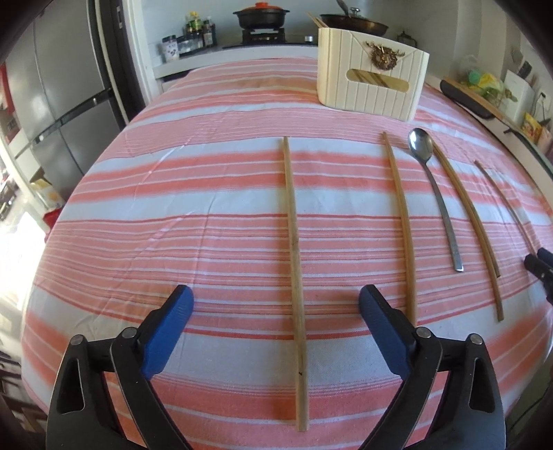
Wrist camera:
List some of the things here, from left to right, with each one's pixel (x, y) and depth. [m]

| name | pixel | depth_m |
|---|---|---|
| wooden chopstick | [301, 378] | 0.085 |
| cream utensil holder box | [348, 79] | 0.227 |
| wooden chopstick | [411, 305] | 0.103 |
| metal spoon | [421, 144] | 0.188 |

